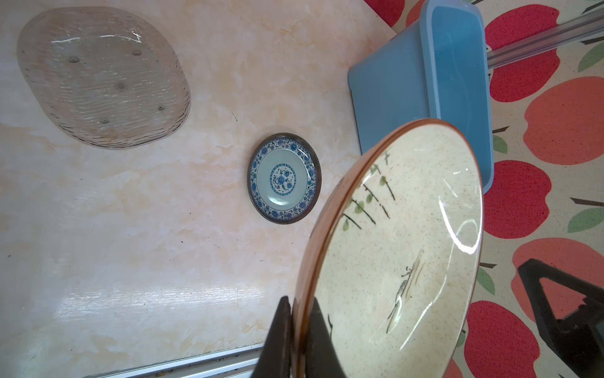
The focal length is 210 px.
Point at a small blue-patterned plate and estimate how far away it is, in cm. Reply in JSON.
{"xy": [283, 178], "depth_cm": 38.8}
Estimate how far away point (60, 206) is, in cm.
23.8
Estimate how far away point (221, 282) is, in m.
0.336
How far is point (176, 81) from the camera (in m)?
0.296
